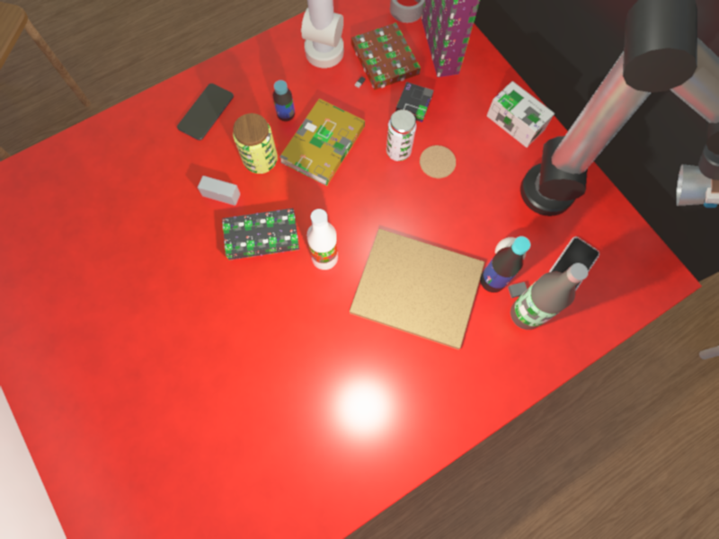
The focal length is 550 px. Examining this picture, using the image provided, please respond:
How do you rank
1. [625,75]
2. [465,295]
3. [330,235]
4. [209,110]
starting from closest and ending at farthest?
[625,75], [330,235], [465,295], [209,110]

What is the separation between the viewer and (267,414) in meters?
1.165

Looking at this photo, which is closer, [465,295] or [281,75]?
[465,295]

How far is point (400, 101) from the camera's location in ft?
4.527

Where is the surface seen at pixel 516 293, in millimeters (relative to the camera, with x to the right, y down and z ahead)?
(351, 53, 1238)

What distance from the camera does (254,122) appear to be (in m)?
1.231

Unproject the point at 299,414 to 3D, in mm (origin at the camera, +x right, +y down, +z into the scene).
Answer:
(-126, 306, 1166)

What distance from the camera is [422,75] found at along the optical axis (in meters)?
1.441

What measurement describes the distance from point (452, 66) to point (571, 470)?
49.35 inches

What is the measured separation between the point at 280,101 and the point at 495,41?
81.5cm

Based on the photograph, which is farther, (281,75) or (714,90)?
(281,75)

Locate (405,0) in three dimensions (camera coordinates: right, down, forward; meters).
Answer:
(0.127, -0.739, 1.518)

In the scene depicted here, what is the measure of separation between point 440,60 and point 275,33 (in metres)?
0.452

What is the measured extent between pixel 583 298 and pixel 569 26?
72.4cm

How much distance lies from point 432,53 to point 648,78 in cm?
69.6

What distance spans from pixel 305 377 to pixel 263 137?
0.533 metres

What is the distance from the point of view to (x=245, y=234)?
49.37 inches

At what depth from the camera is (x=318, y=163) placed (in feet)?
4.352

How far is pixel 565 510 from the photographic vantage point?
5.513 ft

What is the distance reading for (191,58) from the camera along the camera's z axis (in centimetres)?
219.0

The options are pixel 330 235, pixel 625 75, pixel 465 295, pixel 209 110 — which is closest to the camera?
pixel 625 75

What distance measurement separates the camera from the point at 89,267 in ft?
4.146
